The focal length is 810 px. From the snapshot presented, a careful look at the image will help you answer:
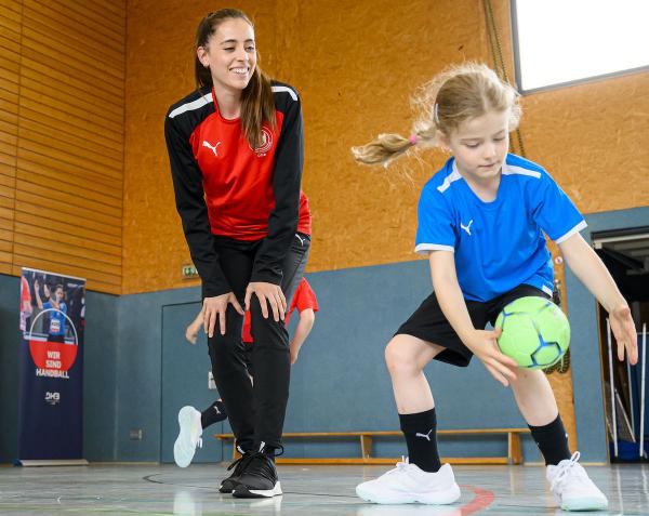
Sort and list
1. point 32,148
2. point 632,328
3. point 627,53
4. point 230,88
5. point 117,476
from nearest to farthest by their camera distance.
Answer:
point 632,328
point 230,88
point 117,476
point 627,53
point 32,148

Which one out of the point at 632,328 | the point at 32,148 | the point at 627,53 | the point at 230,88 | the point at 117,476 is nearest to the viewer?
the point at 632,328

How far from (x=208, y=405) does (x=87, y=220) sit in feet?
9.39

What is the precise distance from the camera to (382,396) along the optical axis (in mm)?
8445

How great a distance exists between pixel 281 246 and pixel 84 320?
303 inches

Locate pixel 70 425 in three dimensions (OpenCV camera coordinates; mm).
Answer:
(-2829, 1870, 9000)

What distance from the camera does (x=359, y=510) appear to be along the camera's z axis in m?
2.16

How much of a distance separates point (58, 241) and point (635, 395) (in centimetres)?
680

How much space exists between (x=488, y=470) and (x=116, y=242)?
249 inches

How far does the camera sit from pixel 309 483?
401cm

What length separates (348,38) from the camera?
367 inches

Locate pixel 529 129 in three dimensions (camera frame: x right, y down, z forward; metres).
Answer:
(2.07, -1.30, 8.16)

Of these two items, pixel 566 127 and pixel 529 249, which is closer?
pixel 529 249

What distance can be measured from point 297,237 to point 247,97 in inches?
21.6

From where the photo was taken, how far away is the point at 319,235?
30.1ft

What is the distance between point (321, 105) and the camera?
9383 mm

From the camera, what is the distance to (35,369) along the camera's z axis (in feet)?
28.1

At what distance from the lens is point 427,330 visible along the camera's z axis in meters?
2.46

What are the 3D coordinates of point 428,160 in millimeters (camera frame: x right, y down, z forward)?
(1109, -1034, 8570)

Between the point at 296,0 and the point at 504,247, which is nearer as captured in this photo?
the point at 504,247

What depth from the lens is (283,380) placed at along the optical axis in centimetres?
271

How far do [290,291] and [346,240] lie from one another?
6022 millimetres
